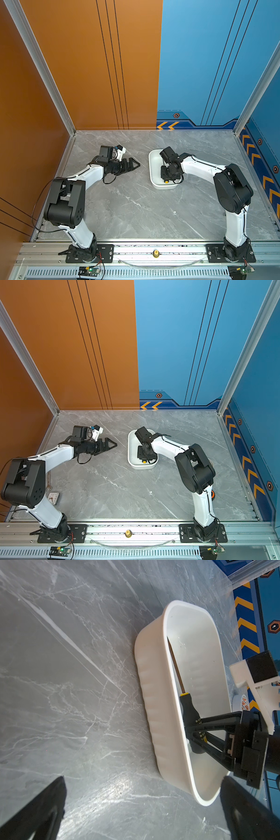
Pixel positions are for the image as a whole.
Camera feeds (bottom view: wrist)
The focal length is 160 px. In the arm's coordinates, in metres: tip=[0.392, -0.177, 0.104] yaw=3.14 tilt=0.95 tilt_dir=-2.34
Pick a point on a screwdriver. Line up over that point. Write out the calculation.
Screwdriver: pixel (190, 712)
Going straight down, the gripper lands at: (79, 761)
Error right in the image: about 0.168 m
Error up in the image: about 0.050 m
Image right, in the arm's axes = (cos(yaw), sin(yaw)) = (cos(3.14), sin(3.14)) = (-1.000, 0.002)
Image up, in the arm's axes = (-sin(yaw), cos(yaw)) = (-0.002, -1.000)
Move = error right * image right + error up * image up = 0.168 * (-1.000, 0.002) + 0.050 * (-0.002, -1.000) = (-0.168, -0.050) m
Target = tip + move = (0.392, -0.177) + (-0.168, -0.050) = (0.224, -0.227) m
Distance to move = sqrt((-0.168)^2 + (-0.050)^2) = 0.175 m
Already lined up (within 0.02 m)? 0.175 >= 0.02, so no
